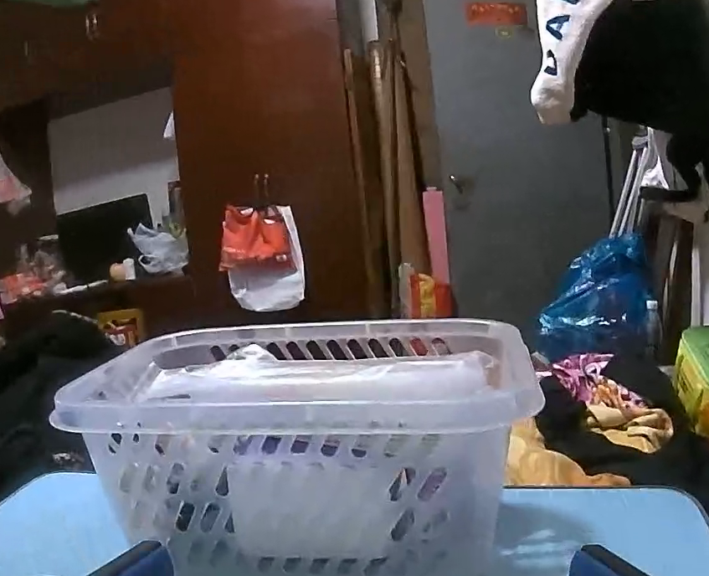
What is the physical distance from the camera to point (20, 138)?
310.3cm

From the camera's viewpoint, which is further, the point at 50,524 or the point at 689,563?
the point at 50,524

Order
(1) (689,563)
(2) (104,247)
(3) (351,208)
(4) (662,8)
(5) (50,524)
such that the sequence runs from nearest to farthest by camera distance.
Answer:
(1) (689,563) → (5) (50,524) → (4) (662,8) → (3) (351,208) → (2) (104,247)

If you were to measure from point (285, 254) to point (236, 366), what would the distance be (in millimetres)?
2153

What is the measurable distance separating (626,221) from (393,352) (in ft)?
5.326

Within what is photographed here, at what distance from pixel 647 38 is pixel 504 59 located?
151.7 centimetres

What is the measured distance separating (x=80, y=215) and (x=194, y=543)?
10.299 ft

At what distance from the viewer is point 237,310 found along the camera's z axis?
271.2 cm

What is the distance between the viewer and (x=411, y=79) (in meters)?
2.880

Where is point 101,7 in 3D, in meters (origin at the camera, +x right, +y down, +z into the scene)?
(-1.201, -1.400, 2.639)

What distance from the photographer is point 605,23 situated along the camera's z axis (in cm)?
118.8

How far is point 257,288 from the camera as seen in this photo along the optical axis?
2629 millimetres

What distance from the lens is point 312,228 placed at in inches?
102.76

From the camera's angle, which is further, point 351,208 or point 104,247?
point 104,247

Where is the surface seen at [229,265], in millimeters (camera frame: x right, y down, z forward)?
(-528, -102, 2636)

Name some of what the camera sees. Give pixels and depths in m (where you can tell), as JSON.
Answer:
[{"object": "dark wooden wardrobe", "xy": [246, 118], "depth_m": 2.593}, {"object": "light blue table", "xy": [615, 536]}, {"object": "clear slotted plastic basket", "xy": [295, 460]}]

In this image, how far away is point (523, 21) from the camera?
2612 millimetres

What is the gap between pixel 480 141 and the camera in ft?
8.954
